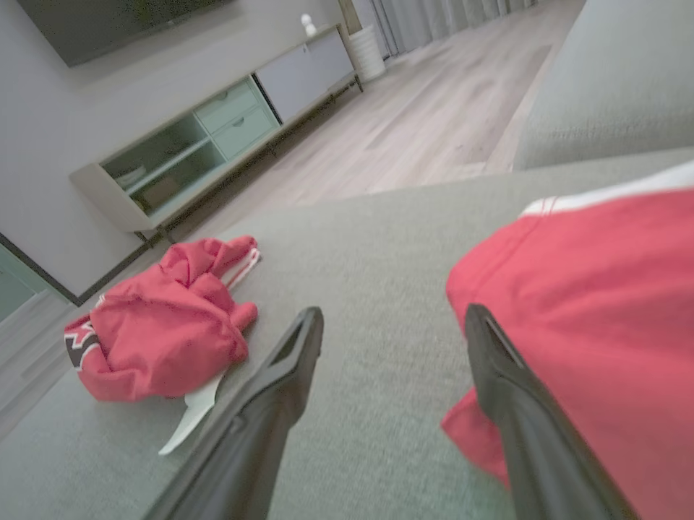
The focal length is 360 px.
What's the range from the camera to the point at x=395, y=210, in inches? 13.4 inches
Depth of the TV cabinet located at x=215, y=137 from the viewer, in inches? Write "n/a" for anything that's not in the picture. 80.3 inches
